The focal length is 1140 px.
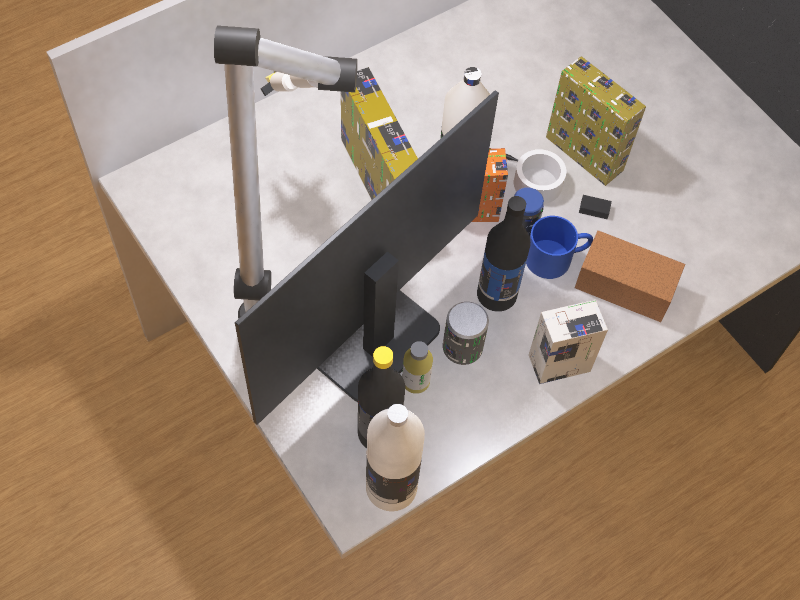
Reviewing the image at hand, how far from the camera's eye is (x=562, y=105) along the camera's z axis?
86.95 inches

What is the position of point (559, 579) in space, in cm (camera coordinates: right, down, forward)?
(36.0, 63.1, 257.6)

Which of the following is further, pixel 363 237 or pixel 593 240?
pixel 593 240

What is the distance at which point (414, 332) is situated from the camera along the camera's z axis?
6.825 feet

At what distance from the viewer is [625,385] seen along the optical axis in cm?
281.9

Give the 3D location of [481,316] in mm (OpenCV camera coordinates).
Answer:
(142, 29, 1987)

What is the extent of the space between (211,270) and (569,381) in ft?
2.278

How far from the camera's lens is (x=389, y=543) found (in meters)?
2.603

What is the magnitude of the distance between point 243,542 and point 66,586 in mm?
398

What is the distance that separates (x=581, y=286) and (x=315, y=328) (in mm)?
576

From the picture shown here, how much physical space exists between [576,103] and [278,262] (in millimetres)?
641

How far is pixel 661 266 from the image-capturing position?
6.850 ft

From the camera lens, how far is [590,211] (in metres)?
2.219

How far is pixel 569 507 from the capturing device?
2.660 m

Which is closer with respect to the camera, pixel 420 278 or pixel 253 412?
pixel 253 412

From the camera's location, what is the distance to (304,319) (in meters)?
1.754

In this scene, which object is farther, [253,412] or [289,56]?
[253,412]
